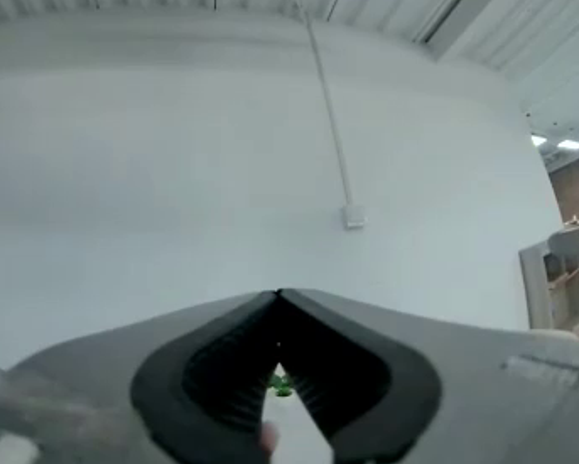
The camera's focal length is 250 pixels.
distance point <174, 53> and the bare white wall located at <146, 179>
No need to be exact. 666 mm or so.
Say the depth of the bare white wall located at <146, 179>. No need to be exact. Close to 831 mm.
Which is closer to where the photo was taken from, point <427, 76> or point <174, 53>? It looks like point <174, 53> is nearer.
